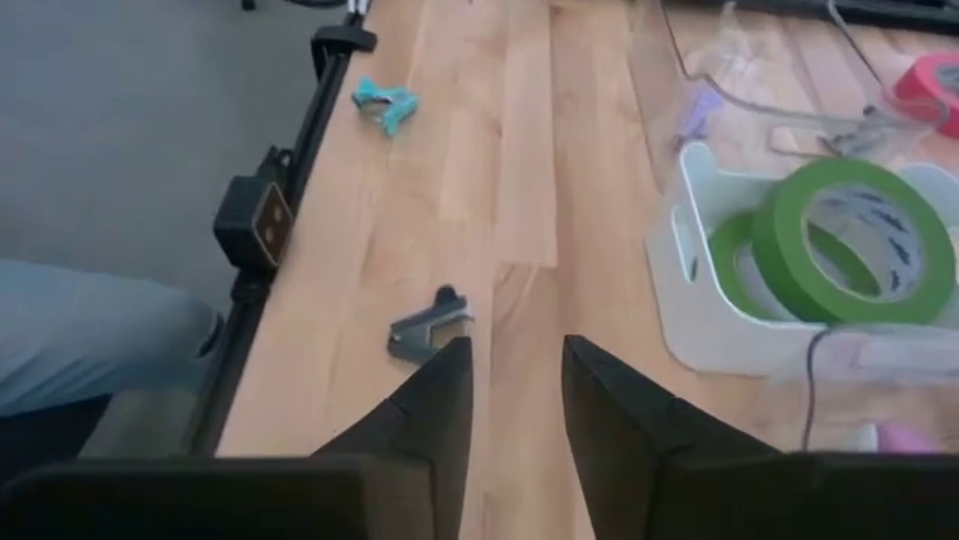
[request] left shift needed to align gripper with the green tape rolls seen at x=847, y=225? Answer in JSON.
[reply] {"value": false}
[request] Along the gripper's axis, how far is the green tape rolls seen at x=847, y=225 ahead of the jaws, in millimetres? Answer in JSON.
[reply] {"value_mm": 237}
